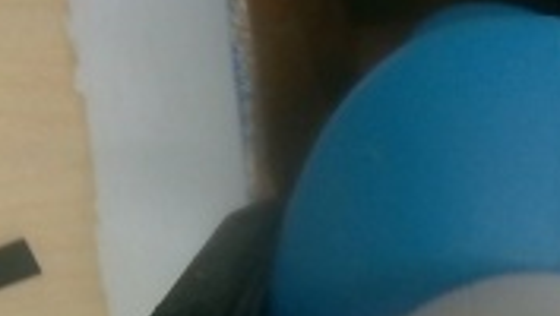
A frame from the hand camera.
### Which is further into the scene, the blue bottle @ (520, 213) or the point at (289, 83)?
The point at (289, 83)

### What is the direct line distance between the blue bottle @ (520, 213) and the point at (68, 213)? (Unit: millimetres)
Approx. 341 millimetres

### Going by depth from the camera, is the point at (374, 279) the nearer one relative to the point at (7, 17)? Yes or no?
Yes

